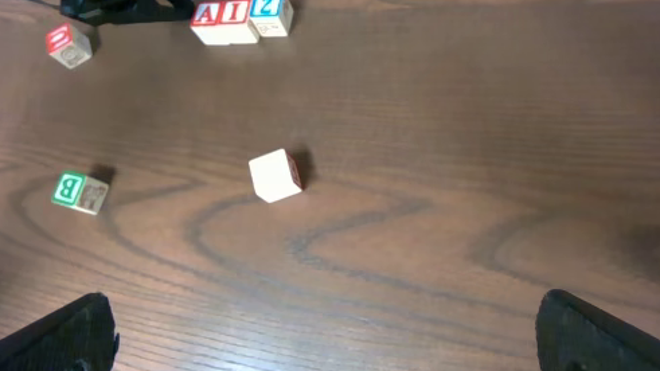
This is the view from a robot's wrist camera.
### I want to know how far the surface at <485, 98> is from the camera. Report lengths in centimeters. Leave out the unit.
34.6

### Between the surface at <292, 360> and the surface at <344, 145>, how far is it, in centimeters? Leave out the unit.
17.1

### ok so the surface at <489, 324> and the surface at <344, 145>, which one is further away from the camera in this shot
surface at <344, 145>

